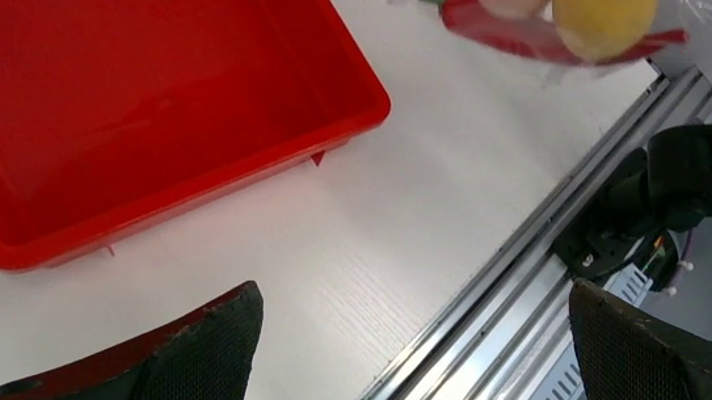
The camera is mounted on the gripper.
large red tray position in the image: (127, 71)
